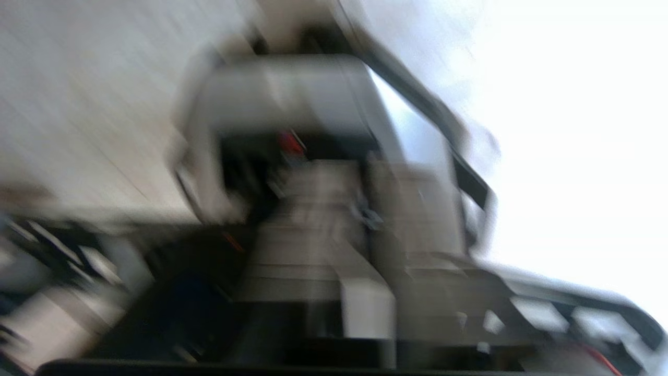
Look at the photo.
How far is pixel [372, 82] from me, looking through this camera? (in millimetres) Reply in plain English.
The distance between the lens and pixel [372, 82] is 404 mm.
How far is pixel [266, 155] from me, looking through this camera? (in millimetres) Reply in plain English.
The distance between the lens and pixel [266, 155] is 533 mm.
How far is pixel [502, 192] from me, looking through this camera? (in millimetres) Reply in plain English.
The distance between the lens and pixel [502, 192] is 710 mm.
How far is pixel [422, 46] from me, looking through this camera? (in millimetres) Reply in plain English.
The distance between the lens and pixel [422, 46] is 591 mm.
